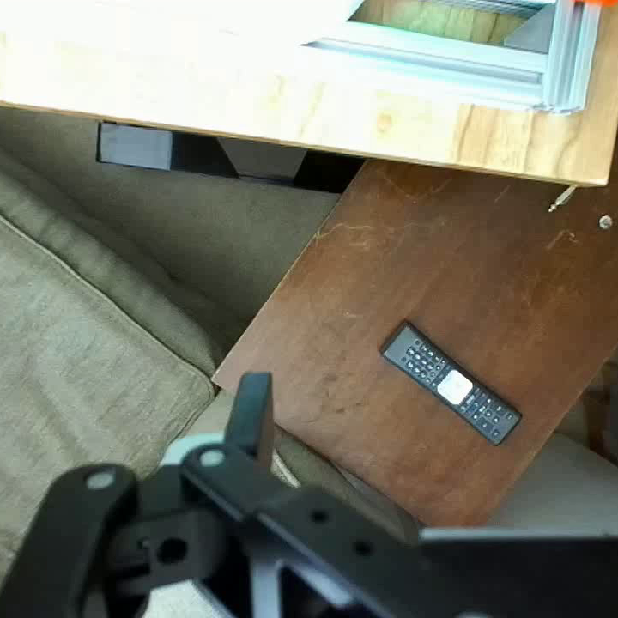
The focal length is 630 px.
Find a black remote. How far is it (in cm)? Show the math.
Position in the image: (411, 350)
Opposite edges: (392, 337), (509, 431)
Span in the image = sqrt((509 - 392)^2 + (431 - 337)^2) = 150 px
Real span ≈ 18.6 cm
Depth = focal length * real span / span in the image = 630 * 18.6 / 150 = 78.1 cm
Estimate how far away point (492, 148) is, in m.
0.513
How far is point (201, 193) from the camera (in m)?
1.206
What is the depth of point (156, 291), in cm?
89.1
